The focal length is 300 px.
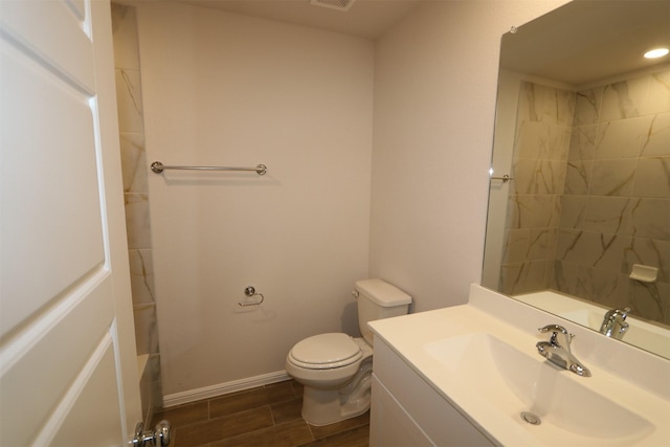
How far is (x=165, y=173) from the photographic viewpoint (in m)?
1.71

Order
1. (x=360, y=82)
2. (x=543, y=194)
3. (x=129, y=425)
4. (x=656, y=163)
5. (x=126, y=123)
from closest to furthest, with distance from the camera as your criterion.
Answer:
(x=129, y=425) → (x=656, y=163) → (x=543, y=194) → (x=126, y=123) → (x=360, y=82)

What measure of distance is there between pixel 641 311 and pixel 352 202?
61.4 inches

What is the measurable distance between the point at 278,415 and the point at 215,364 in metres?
0.53

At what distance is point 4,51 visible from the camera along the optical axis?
31cm

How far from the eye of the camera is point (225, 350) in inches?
77.7

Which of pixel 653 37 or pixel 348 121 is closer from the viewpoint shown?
pixel 653 37

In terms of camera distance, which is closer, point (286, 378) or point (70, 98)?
point (70, 98)

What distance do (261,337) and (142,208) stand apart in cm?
111

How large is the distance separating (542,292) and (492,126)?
685 mm

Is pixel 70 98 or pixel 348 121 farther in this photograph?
pixel 348 121

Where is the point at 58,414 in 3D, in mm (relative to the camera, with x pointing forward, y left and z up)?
(378, 352, -243)

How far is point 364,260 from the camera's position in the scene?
2.26 metres

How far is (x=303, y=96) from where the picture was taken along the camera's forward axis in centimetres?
193

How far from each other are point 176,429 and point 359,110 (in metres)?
2.28

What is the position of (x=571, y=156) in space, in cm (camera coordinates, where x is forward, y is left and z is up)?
(101, -80, 23)

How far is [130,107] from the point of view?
1.61 m

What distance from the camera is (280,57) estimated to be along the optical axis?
72.9 inches

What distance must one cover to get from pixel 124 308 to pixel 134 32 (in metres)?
1.58

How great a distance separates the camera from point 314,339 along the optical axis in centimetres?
183

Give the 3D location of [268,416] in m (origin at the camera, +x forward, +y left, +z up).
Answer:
(1.81, 0.40, -1.17)

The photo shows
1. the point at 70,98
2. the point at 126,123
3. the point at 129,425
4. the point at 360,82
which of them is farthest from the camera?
the point at 360,82

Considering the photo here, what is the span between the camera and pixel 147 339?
5.83 ft
